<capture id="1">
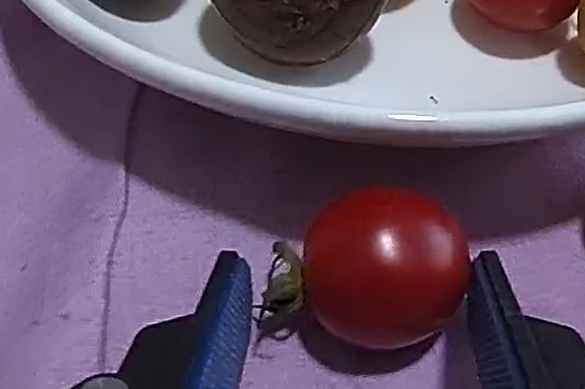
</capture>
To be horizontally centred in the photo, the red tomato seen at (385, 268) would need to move left.
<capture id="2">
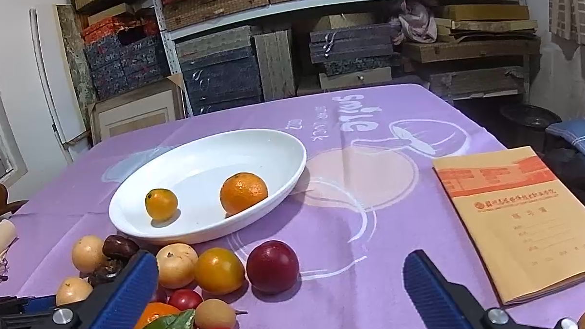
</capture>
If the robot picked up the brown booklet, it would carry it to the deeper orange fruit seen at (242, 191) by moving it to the left in the frame.
